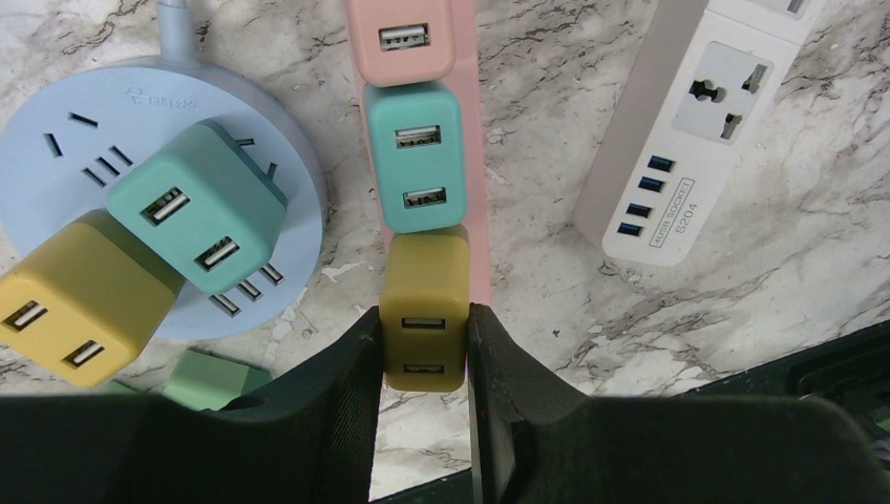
- Looking at the teal plug at pixel (x=412, y=112), how wide is it?
- 25 millimetres
- Of the teal plug at pixel (x=412, y=112) and the pink power strip at pixel (x=462, y=81), which lies nearer to the camera?
- the teal plug
- How big is the teal plug at pixel (x=412, y=112) along its longest side?
- 41 millimetres
- Tell me how far into the scene the yellow plug at pixel (x=90, y=289) sits, measured from the camera.
- 135 millimetres
